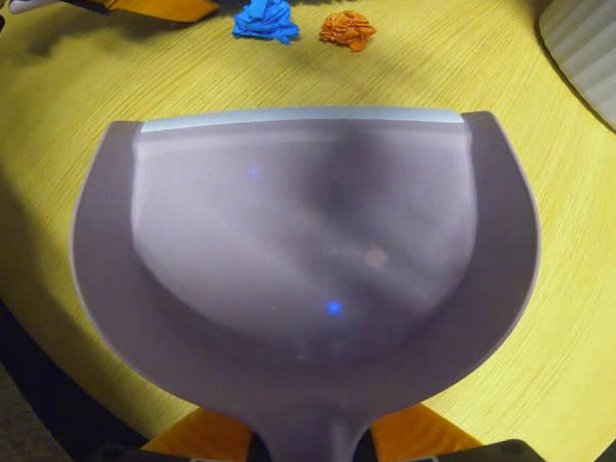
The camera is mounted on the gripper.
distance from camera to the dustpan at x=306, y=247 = 16.0 cm
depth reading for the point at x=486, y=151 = 15.1 cm
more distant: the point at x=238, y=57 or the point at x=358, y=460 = The point at x=238, y=57
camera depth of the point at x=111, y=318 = 11.4 cm
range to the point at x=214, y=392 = 10.9 cm
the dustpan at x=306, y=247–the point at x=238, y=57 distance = 14.5 cm
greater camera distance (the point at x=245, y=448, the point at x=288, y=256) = The point at x=288, y=256
